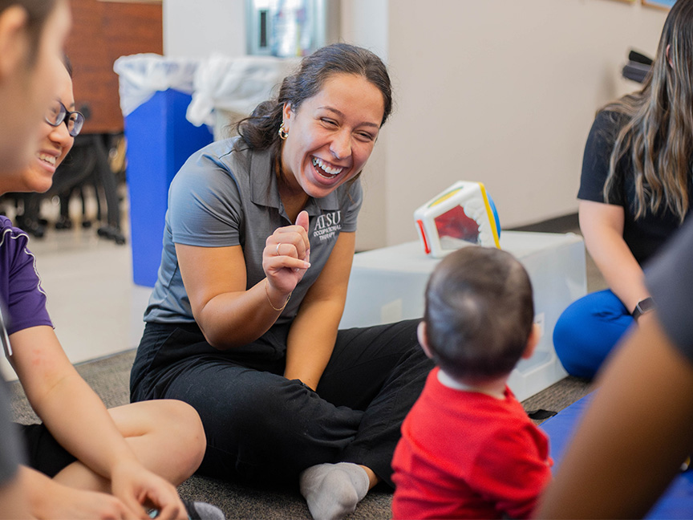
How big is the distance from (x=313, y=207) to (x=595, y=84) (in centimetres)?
370

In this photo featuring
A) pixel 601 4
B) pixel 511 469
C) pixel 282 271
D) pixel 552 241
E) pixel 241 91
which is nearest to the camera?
pixel 511 469

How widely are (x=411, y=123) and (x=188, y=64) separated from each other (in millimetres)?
992

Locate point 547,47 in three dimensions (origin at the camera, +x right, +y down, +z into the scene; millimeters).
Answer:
(1103, -1165, 3959)

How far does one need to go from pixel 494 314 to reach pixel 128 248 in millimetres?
3539

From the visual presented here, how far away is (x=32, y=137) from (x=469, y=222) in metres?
1.37

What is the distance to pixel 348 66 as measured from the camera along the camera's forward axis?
123cm

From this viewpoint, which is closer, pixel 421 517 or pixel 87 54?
pixel 421 517

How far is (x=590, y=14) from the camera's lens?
4.32 meters

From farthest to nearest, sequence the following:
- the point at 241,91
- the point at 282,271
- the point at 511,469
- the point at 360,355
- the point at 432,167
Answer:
1. the point at 432,167
2. the point at 241,91
3. the point at 360,355
4. the point at 282,271
5. the point at 511,469

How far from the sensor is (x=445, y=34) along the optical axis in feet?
10.5

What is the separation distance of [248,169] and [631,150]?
3.01ft

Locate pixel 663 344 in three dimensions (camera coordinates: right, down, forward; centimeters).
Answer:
(20, 5, 45)

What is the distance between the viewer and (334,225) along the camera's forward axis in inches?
55.5

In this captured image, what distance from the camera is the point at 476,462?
67cm

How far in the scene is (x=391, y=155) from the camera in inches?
121

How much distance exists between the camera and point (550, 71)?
4.04 metres

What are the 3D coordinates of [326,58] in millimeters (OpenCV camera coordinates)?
(-34, -352, 1258)

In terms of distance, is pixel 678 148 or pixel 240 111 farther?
pixel 240 111

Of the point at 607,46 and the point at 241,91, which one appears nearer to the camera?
the point at 241,91

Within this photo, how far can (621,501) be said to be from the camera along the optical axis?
48 cm

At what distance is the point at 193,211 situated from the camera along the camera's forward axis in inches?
48.3

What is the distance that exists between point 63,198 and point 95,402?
150 inches
